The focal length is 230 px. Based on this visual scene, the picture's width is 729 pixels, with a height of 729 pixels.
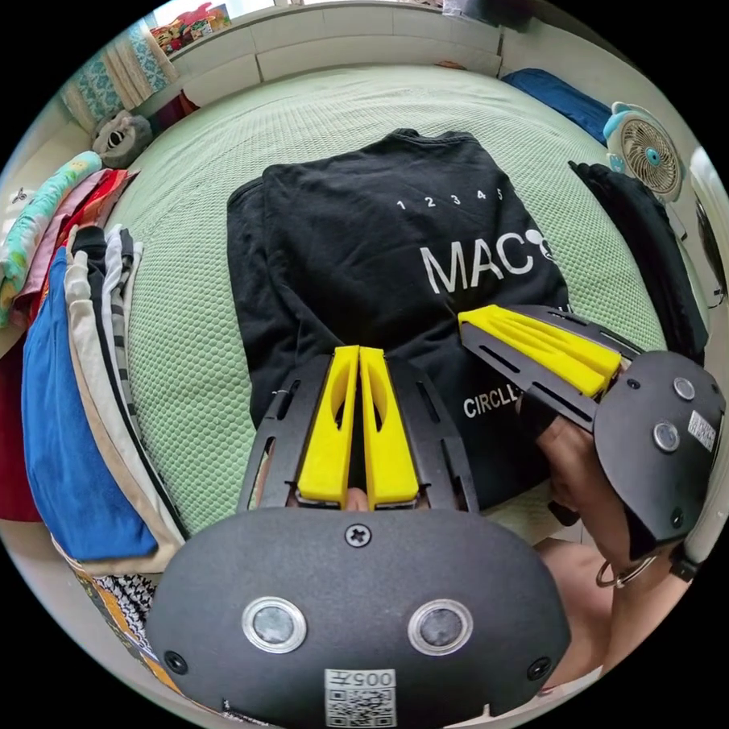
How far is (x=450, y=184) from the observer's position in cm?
16.1

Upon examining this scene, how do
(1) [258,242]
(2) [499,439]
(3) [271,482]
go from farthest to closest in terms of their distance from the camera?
(1) [258,242] → (2) [499,439] → (3) [271,482]

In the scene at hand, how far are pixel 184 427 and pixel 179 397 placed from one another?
0.03 metres

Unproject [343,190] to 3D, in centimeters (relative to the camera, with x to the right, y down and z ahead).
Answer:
(-1.8, -15.4, 16.5)

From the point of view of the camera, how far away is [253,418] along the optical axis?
0.15 meters

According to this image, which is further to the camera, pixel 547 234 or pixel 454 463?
pixel 547 234

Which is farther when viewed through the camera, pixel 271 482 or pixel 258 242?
pixel 258 242

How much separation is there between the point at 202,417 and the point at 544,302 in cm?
29.4

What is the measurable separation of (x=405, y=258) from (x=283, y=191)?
12.9 cm

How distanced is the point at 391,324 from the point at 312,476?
0.11 meters

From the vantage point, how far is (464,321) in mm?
145

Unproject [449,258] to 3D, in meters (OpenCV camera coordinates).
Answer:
(0.064, -0.079, 0.151)

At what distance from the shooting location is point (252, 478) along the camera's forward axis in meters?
0.06

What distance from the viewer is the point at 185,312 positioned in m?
0.16

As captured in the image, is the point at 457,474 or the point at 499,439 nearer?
the point at 457,474

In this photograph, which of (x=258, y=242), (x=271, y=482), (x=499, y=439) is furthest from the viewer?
(x=258, y=242)

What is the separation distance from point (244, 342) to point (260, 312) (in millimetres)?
26

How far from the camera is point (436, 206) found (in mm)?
157

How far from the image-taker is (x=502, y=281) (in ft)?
0.49

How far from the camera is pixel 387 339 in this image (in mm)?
154

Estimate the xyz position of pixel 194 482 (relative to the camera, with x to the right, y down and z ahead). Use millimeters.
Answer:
(-148, 103, 146)

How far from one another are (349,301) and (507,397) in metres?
0.13

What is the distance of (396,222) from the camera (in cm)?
15.6
